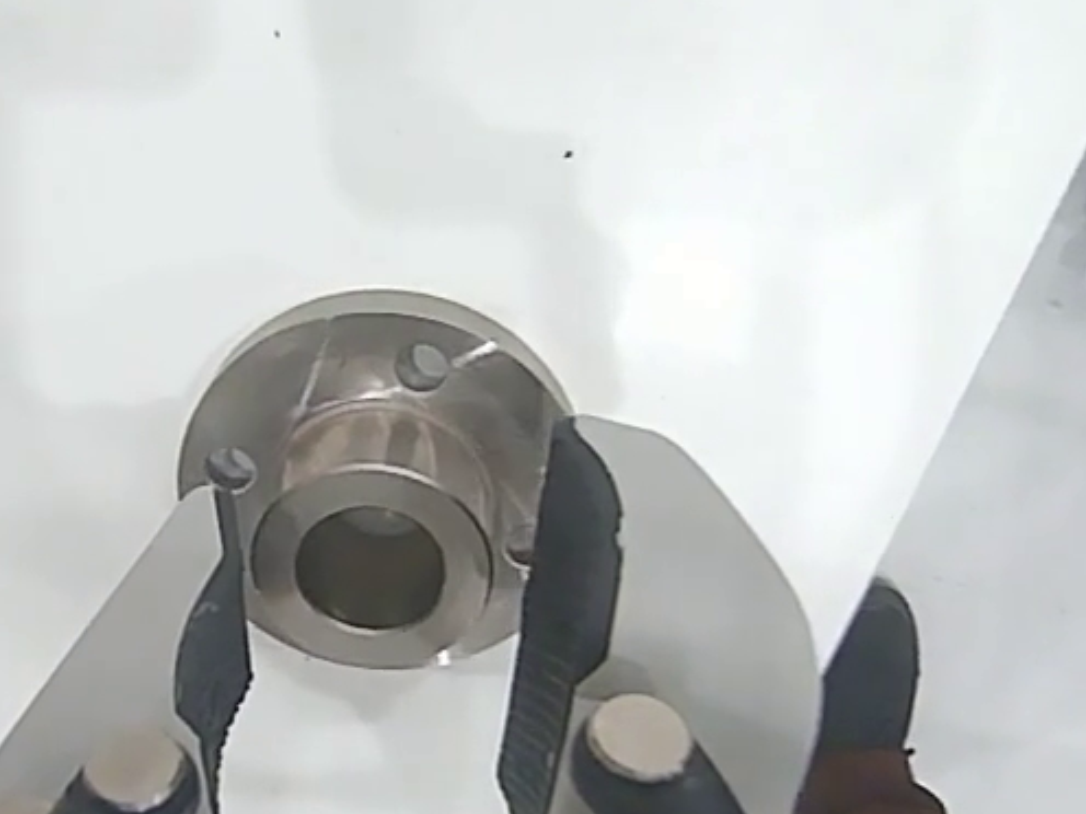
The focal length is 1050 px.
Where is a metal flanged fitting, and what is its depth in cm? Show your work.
Location: (371, 451)
Endpoints: (319, 657), (407, 293)
Size in pixels = √((407 − 319)² + (657 − 293)²) = 374 px
Physical size ≈ 5.0 cm
Distance = focal length × physical size ÷ size in pixels = 1050 × 5.0 ÷ 374 = 14.0 cm
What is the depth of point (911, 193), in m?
0.119
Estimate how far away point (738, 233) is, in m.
0.124
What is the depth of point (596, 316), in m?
0.131
